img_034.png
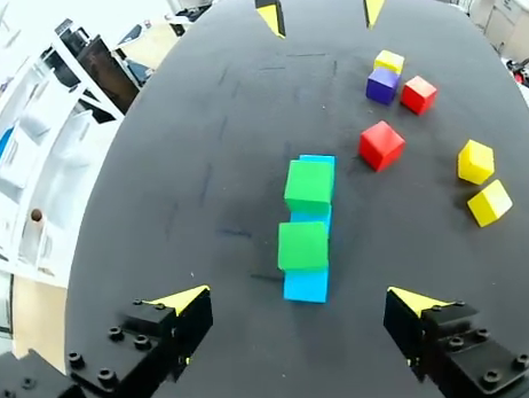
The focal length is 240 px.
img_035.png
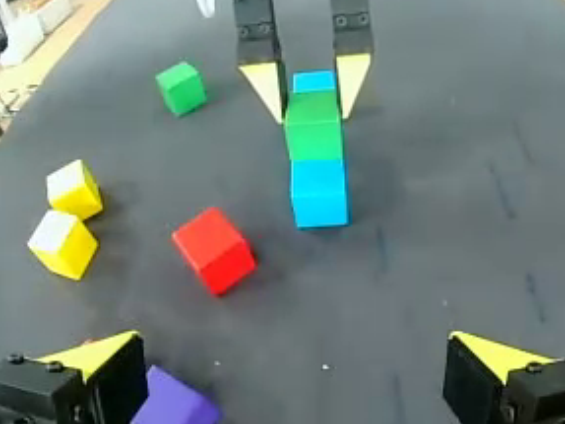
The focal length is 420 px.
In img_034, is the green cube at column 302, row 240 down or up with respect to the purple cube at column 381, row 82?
down
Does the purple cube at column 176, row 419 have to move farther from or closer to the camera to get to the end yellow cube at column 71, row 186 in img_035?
farther
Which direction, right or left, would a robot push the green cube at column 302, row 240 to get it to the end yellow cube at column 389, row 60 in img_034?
right
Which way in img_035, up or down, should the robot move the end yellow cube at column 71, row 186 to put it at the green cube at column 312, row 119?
up
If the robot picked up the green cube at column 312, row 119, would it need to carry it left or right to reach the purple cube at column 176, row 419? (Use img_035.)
left
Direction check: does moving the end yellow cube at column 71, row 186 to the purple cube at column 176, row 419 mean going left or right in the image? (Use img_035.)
right
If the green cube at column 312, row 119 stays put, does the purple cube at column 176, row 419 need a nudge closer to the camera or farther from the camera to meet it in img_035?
farther
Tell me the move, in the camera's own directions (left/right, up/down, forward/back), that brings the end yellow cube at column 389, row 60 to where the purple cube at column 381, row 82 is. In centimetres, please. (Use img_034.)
left: 2.1 cm, then down: 4.3 cm, then back: 1.4 cm
